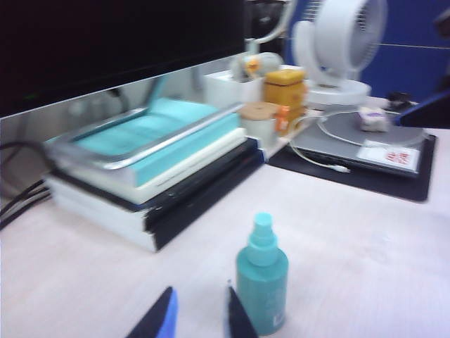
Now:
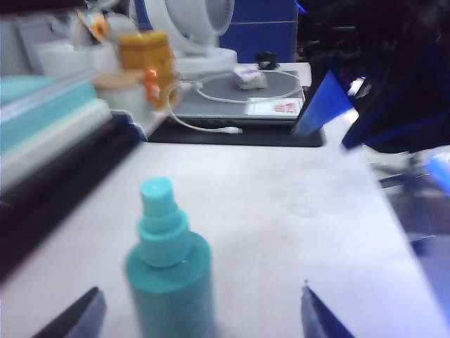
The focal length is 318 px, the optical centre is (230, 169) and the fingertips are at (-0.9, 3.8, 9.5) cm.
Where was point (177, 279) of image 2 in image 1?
[264, 275]
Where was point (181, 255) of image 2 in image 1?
[269, 262]
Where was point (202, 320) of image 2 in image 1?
[274, 306]
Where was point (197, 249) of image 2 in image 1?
[280, 261]
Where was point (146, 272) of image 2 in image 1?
[247, 265]
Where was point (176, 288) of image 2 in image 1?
[262, 280]
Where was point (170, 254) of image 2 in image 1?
[263, 259]
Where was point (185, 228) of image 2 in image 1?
[275, 246]
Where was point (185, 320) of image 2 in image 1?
[264, 301]
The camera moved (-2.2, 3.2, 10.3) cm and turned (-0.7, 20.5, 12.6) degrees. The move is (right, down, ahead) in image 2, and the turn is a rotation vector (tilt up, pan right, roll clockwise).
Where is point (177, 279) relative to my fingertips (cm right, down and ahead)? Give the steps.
Same point in image 1: (264, 275)
Lens distortion: small
Without the rotation = (264, 275) rotated by (0.7, -20.5, -12.6) degrees = (172, 275)
Parallax in x = 172 - 177 = -5 px, too small to triangulate
Depth by eye ~ 16.0 cm
Right of the camera = (x - centre x) * depth / focal length = (177 - 230) * 16.0 / 318 = -2.7 cm
Down from the camera = (y - centre y) * depth / focal length = (279 - 169) * 16.0 / 318 = 5.5 cm
From the fingertips = (right, down, depth) - fingertips = (-2.7, 5.5, 16.0) - (-0.9, 3.8, 9.5) = (-1.8, 1.7, 6.5) cm
Between the fingers? no
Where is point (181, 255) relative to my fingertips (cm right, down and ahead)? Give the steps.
Same point in image 1: (269, 262)
Lens distortion: small
Without the rotation = (269, 262) rotated by (0.7, -20.5, -12.6) degrees = (174, 260)
Parallax in x = 174 - 181 = -7 px, too small to triangulate
Depth by eye ~ 16.3 cm
Right of the camera = (x - centre x) * depth / focal length = (181 - 230) * 16.3 / 318 = -2.5 cm
Down from the camera = (y - centre y) * depth / focal length = (255 - 169) * 16.3 / 318 = 4.4 cm
From the fingertips = (right, down, depth) - fingertips = (-2.5, 4.4, 16.3) - (-0.9, 3.8, 9.5) = (-1.6, 0.6, 6.8) cm
Between the fingers? no
